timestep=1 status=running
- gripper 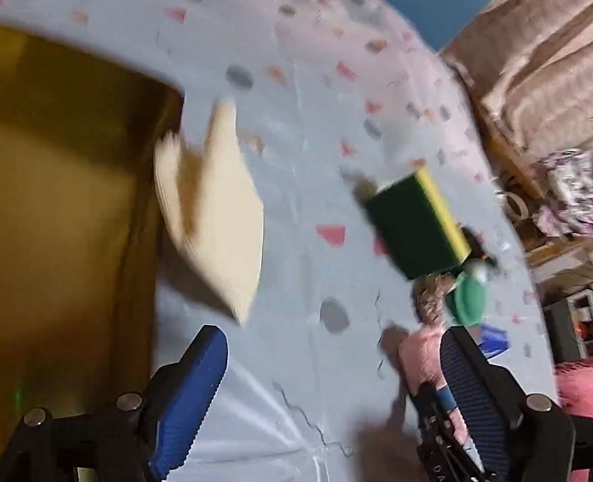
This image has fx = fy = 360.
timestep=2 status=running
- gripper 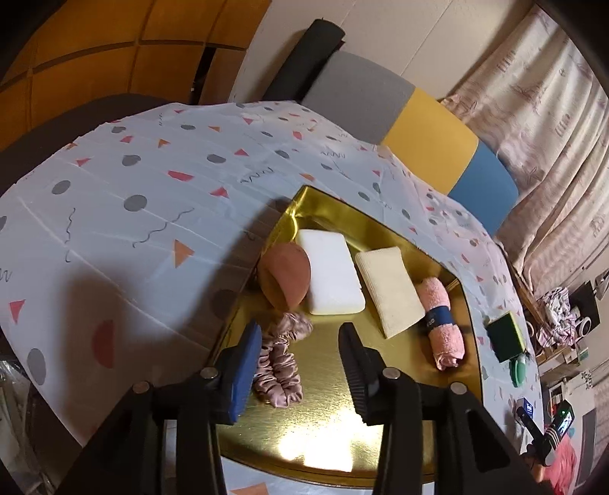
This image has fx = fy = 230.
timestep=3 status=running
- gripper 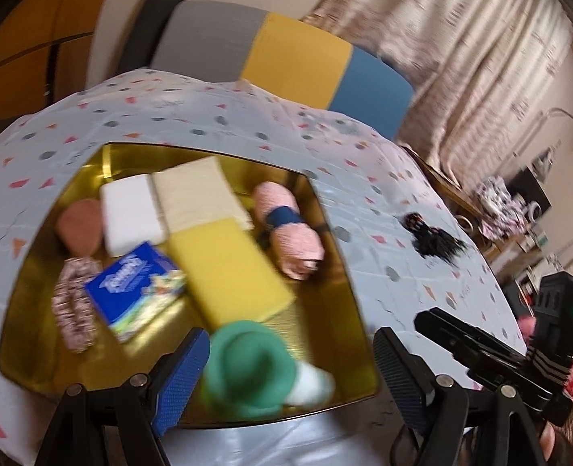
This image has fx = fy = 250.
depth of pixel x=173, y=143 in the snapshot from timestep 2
about 12.2 inches
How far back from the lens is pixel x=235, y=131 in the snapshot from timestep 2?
about 16.1 inches
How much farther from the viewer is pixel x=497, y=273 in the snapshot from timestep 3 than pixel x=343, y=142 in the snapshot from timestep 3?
about 46.3 inches
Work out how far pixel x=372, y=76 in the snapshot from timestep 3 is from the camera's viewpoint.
about 35.5 inches
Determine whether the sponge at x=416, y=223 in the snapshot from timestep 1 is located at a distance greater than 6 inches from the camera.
yes
